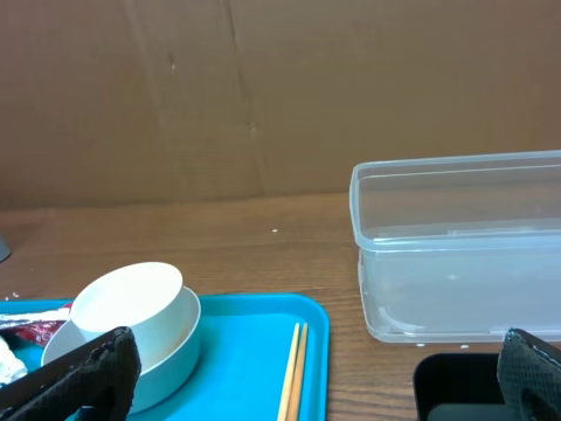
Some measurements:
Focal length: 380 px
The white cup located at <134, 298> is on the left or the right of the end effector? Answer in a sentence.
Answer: Relative to the gripper, the white cup located at <134, 298> is on the left.
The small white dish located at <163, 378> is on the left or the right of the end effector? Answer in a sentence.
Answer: Relative to the gripper, the small white dish located at <163, 378> is on the left.
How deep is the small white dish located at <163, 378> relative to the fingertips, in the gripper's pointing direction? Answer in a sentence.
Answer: In the pointing direction, the distance still to close between the jaws and the small white dish located at <163, 378> is 13.2 centimetres.
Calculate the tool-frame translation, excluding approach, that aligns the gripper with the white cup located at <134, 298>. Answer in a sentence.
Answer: The in-plane displacement from the gripper axis to the white cup located at <134, 298> amounts to 13.9 centimetres to the left and 11.0 centimetres down.
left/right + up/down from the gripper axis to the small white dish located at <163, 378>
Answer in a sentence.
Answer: The sideways and vertical offset from the gripper's axis to the small white dish located at <163, 378> is 11.6 centimetres to the left and 16.2 centimetres down.
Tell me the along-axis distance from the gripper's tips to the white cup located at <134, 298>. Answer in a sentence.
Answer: Measured along the approach axis, the fingertips are short of the white cup located at <134, 298> by 16.0 centimetres.
